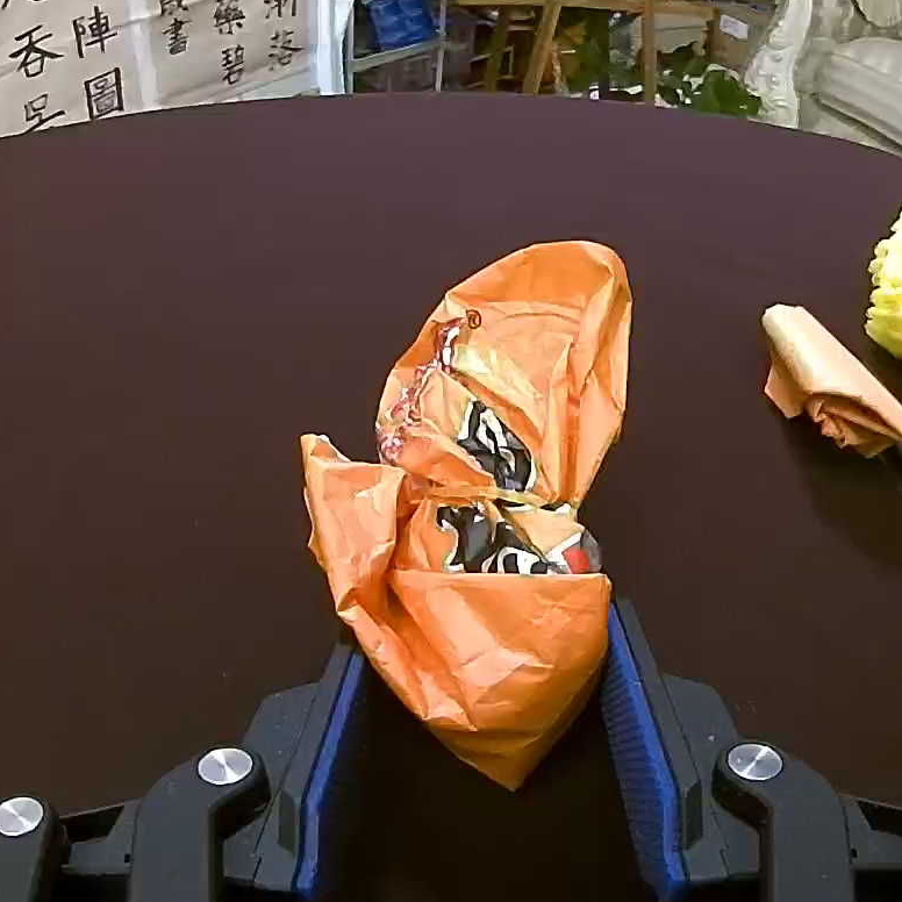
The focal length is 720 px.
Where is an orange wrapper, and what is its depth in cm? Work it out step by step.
Position in the image: (455, 551)
Edges: (305, 498), (578, 517)
Apparent span = √((578 - 305)² + (517 - 498)²) = 274 px
True span ≈ 4.3 cm
Distance from the camera = focal length · true span / apparent span = 720 · 4.3 / 274 = 11.3 cm
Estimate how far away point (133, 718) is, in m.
0.12
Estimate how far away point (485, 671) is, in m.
0.10
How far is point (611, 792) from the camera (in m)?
0.12
